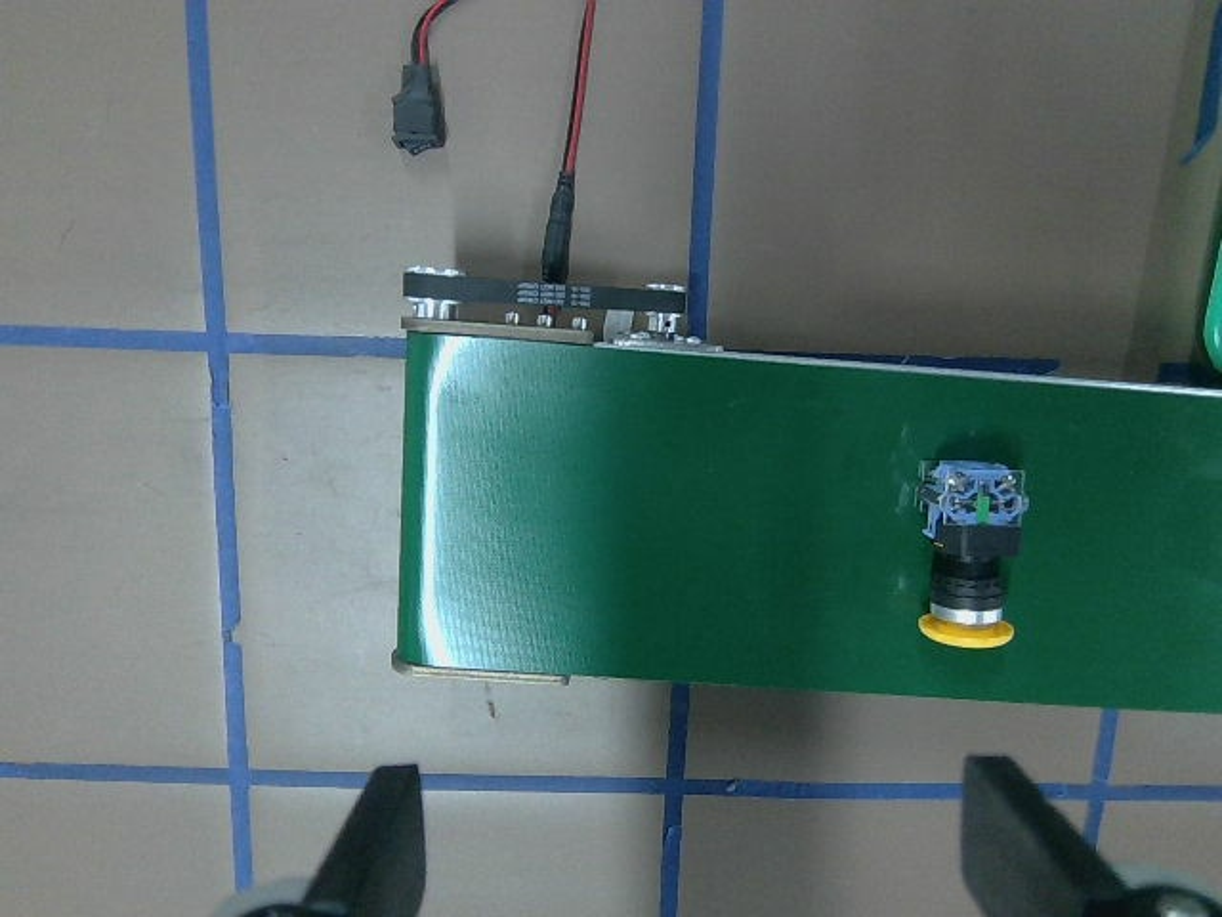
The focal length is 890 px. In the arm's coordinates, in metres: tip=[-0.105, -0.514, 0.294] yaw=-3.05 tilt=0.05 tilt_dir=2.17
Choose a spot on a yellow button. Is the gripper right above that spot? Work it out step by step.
Yellow button: pixel (970, 553)
Spot straight below the gripper: (634, 508)
Error right in the picture ≈ 0.143 m
Error up in the picture ≈ -0.019 m
Picture right, in the arm's axes = (cos(yaw), sin(yaw)) = (cos(-3.05), sin(-3.05)) = (-0.996, -0.091)
Picture up, in the arm's axes = (-sin(yaw), cos(yaw)) = (0.091, -0.996)
Move = error right × picture right + error up × picture up = 0.143 × (-0.996, -0.091) + (-0.019) × (0.091, -0.996) = (-0.144, 0.006) m
Target = tip + move = (-0.105, -0.514) + (-0.144, 0.006) = (-0.249, -0.508) m
Length of the move = √((-0.144)² + 0.006²) = 0.144 m
Lined up (within 0.02 m)? 0.144 ≥ 0.02, so no
